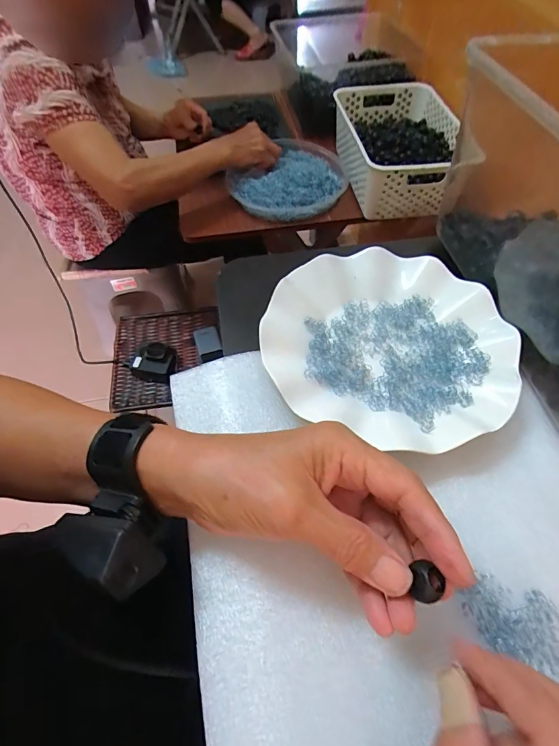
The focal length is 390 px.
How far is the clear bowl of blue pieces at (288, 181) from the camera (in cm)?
78.8
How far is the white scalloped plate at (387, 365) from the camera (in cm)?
29.9
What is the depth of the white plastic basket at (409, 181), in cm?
79.0
